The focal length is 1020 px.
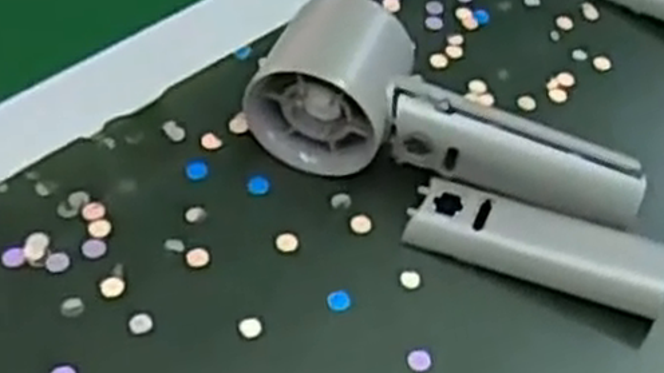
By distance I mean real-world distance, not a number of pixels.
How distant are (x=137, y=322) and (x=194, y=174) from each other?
0.072 meters

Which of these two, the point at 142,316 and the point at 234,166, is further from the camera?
the point at 234,166

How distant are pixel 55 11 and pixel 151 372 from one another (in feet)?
1.945

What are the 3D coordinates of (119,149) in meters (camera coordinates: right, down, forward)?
(-0.088, -0.016, 0.436)

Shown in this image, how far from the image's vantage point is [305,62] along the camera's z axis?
15.55 inches

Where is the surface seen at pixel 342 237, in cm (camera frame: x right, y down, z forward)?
(0.4, 2.0, 41.2)

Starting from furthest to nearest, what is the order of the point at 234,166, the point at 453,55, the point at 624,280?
the point at 453,55 → the point at 234,166 → the point at 624,280

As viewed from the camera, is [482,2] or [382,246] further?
[482,2]

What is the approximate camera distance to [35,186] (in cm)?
42.2

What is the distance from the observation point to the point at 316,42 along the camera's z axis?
15.74 inches

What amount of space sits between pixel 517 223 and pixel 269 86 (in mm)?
114

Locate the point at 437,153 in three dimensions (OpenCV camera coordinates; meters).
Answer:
(0.042, -0.013, 0.408)

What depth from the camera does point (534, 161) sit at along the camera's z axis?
1.314 feet

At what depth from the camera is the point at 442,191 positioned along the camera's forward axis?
414 millimetres

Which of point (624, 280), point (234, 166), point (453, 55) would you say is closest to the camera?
point (624, 280)

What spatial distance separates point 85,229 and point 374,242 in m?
0.113

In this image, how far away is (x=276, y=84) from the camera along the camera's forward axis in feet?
1.351

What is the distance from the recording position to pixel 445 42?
1.613 ft

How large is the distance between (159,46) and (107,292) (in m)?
0.132

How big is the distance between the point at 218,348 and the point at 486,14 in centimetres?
22.5

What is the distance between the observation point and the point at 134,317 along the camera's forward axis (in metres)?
0.384

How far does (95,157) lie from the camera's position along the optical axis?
0.432 meters
